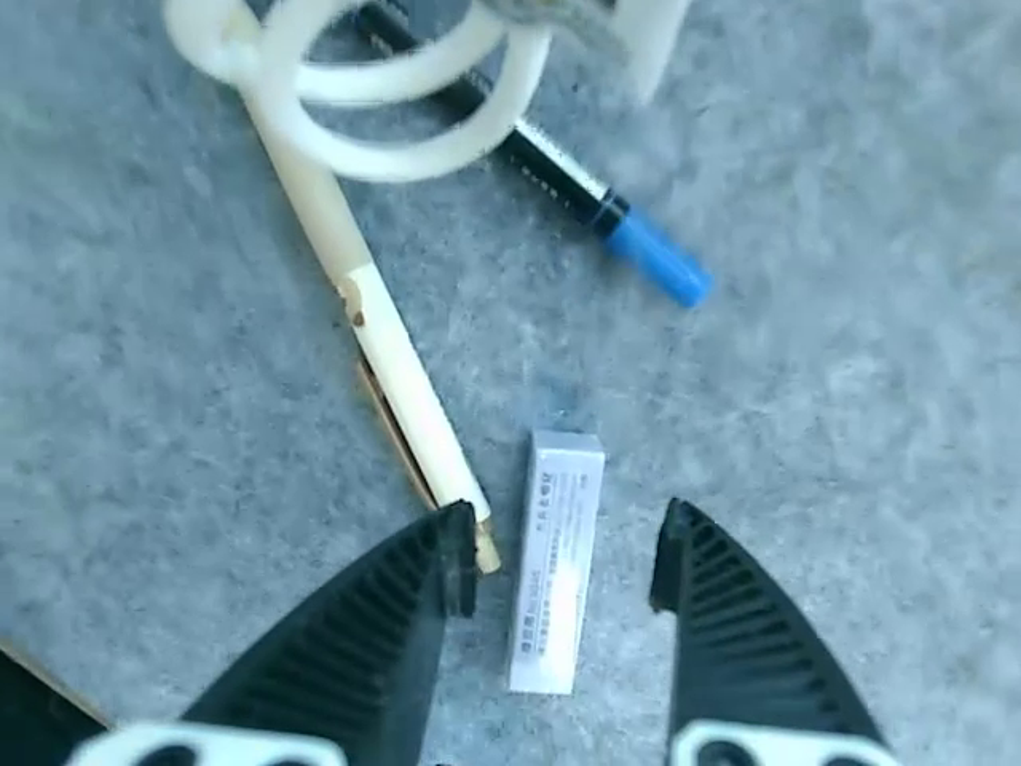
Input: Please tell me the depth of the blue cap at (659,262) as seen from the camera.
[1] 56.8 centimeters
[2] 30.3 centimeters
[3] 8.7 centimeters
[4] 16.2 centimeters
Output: [4] 16.2 centimeters
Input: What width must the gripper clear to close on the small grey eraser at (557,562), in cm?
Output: 1.7 centimeters
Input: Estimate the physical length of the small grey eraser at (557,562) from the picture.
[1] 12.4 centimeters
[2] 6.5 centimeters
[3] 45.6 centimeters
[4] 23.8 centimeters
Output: [2] 6.5 centimeters
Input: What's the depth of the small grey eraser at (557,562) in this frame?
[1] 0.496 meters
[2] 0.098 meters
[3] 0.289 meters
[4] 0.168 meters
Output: [4] 0.168 meters
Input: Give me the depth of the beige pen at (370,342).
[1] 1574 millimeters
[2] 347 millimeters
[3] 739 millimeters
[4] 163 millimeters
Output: [4] 163 millimeters
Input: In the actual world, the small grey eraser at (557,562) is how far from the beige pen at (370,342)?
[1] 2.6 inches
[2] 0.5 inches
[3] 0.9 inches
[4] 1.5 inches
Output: [1] 2.6 inches
